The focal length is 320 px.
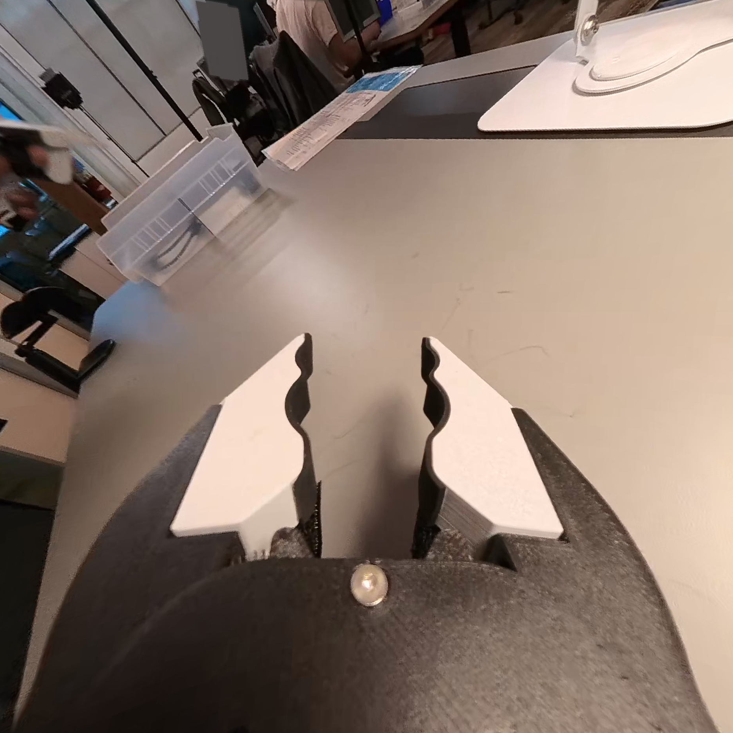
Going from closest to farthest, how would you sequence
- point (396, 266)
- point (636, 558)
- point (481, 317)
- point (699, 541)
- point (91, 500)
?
point (636, 558) → point (699, 541) → point (481, 317) → point (396, 266) → point (91, 500)

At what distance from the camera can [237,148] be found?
51.8cm

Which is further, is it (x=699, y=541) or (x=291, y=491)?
(x=699, y=541)

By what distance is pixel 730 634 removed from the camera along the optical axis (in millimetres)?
95

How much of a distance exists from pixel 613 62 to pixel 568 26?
133.50 inches

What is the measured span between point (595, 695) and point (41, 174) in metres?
0.628

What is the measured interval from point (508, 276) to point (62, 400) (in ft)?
11.389

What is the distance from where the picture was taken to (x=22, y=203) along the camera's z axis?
409mm

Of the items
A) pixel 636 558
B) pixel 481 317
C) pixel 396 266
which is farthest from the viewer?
pixel 396 266

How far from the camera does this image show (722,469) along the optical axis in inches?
4.53

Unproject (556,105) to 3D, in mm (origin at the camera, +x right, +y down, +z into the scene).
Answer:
(173, -238, 286)

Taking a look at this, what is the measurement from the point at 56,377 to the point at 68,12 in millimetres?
7390

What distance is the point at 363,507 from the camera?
17.2 centimetres

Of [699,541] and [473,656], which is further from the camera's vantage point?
[699,541]

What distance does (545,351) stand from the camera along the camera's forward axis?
0.171 meters

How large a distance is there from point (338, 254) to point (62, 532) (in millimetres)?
366

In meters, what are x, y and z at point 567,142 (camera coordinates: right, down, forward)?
(0.165, -0.184, 0.258)

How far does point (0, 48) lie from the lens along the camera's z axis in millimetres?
4251

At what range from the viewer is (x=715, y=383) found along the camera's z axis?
0.425 feet

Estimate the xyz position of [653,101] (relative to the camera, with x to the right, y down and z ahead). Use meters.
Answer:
(0.211, -0.195, 0.230)

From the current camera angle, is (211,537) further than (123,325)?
No

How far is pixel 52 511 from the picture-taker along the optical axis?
1.114ft

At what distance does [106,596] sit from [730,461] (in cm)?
18.7
